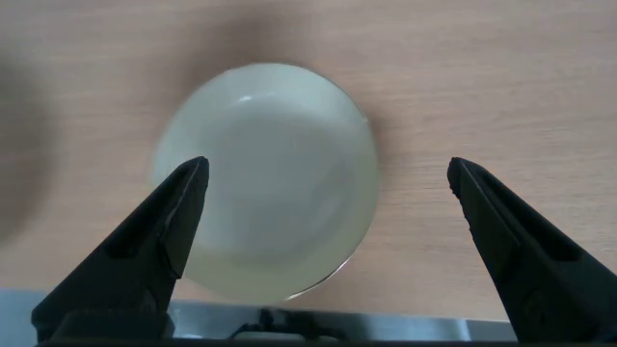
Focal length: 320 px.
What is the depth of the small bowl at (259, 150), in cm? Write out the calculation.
Real size ≈ 16.6 cm
Edges: (230, 69), (309, 288)
Size in the image = √((309 − 230)² + (288 − 69)²) = 233 px
Distance from the camera = focal length × real size ÷ size in the image = 320 × 16.6 ÷ 233 = 22.8 cm
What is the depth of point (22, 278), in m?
0.236
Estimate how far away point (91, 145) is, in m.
0.256
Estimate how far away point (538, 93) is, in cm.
20.0
